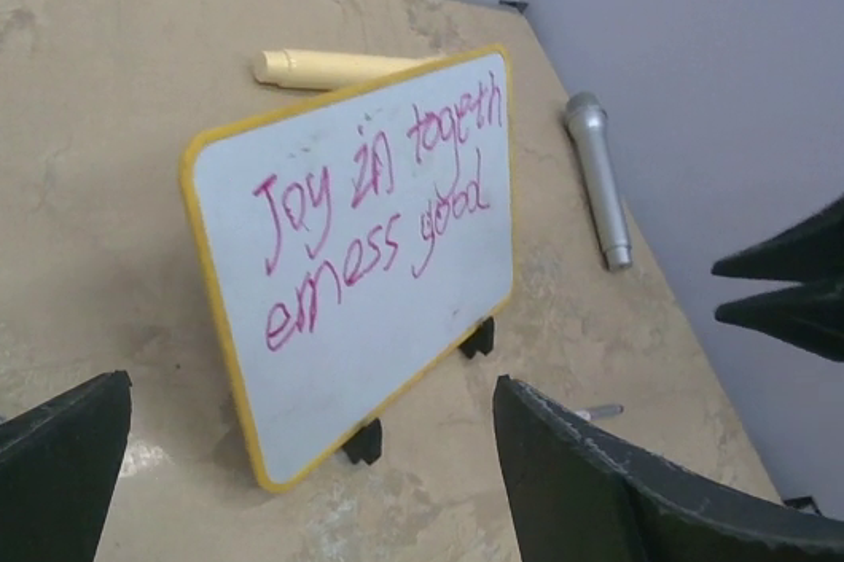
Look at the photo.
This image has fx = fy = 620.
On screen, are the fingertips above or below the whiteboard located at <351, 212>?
Below.

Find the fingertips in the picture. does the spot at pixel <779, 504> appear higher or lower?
Lower.

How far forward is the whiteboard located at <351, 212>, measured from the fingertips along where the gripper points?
Approximately 19cm.

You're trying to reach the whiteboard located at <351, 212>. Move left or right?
Right.

